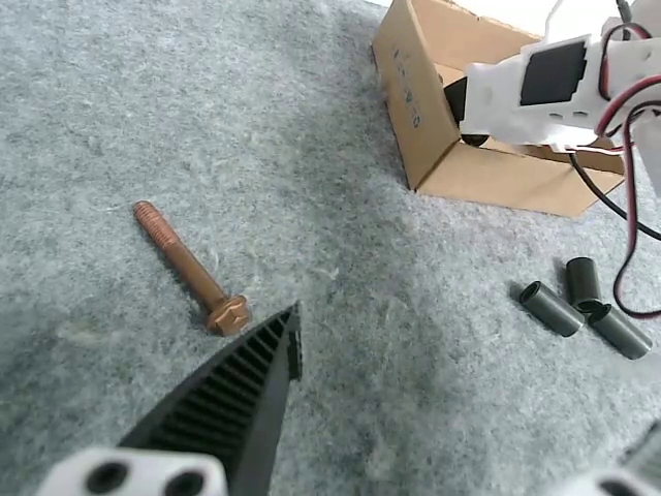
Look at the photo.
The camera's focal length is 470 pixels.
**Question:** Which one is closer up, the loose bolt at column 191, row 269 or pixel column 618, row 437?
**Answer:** the loose bolt at column 191, row 269

